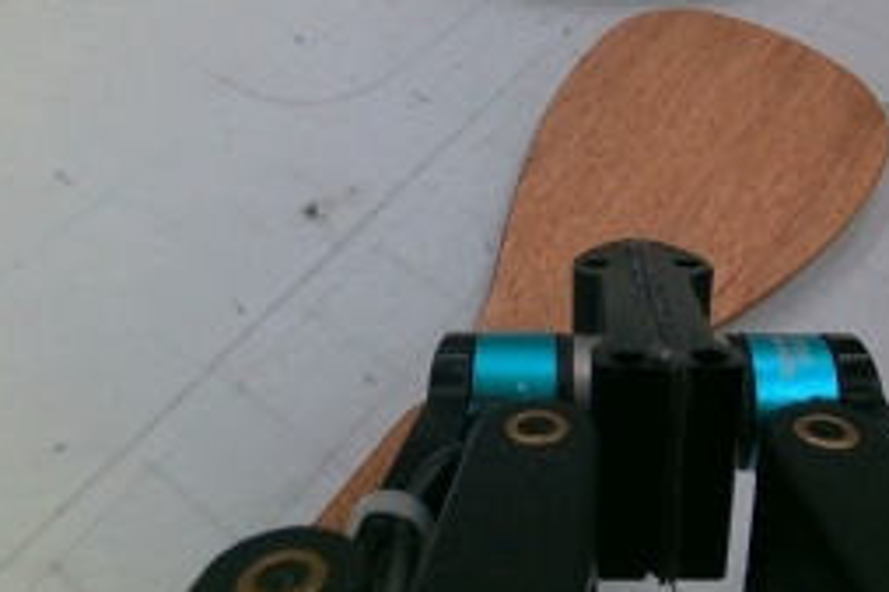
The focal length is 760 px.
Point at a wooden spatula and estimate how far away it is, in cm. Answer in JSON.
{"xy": [712, 152], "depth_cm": 17.9}
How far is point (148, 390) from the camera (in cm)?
14.2
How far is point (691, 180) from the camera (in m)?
0.174
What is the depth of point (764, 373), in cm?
7.5
